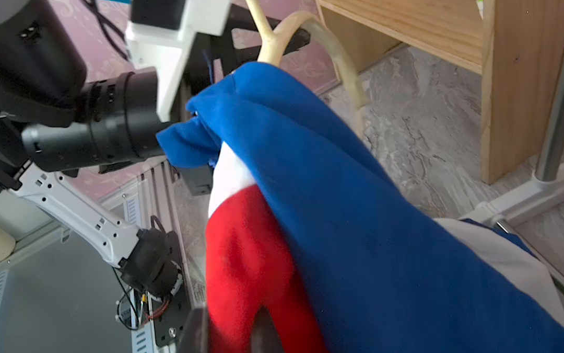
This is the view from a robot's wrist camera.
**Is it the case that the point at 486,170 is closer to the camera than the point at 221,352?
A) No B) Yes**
A

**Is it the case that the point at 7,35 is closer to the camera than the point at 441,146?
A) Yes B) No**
A

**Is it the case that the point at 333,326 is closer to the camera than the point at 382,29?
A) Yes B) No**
A

